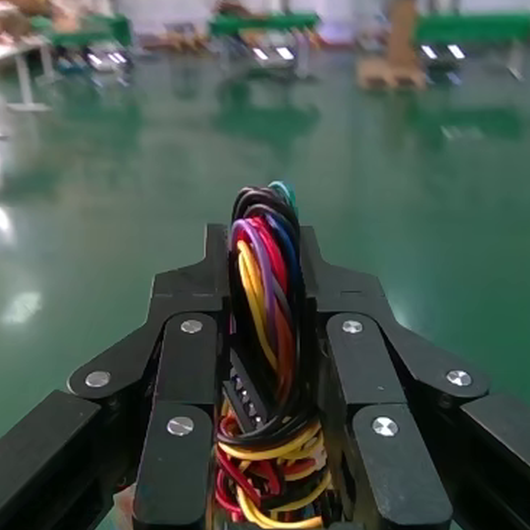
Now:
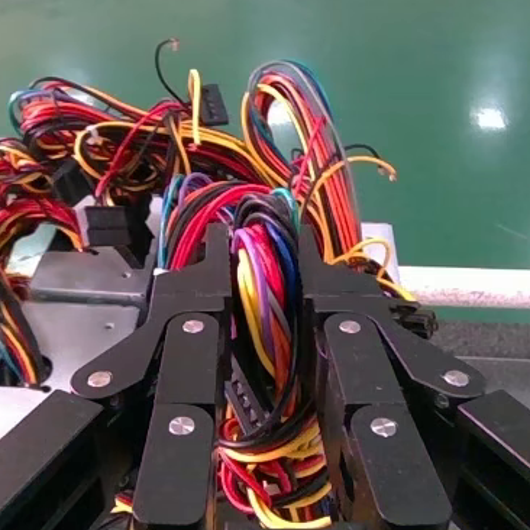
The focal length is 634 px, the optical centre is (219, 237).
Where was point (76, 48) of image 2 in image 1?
hidden
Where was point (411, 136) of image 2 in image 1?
[521, 372]
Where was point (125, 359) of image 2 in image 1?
on the gripper
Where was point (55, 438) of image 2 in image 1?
on the gripper
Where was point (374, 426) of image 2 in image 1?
on the gripper
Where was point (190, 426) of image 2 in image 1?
on the gripper
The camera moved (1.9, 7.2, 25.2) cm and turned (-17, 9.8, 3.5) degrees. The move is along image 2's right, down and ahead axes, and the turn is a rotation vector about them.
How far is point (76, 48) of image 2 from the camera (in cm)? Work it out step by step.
In image 1: hidden, so can't triangulate
Estimated depth ≈ 257.5 cm
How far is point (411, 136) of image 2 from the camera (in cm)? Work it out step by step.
In image 1: (521, 372)
Lens distortion: small
Without the rotation = (521, 372) rotated by (17, -9.8, -3.5) degrees = (395, 165)
Disparity in y = 165 − 136 = 29 px
Pixels from centre = 165 − 237 = -72 px
Depth = (focal length × move down − pixels from centre × move ahead) / disparity = (634 × 7.2 − (-72) × 25.2) / 29 = (4564.8 − (-1814.4)) / 29 = 6379.2 / 29 = 220.0 cm
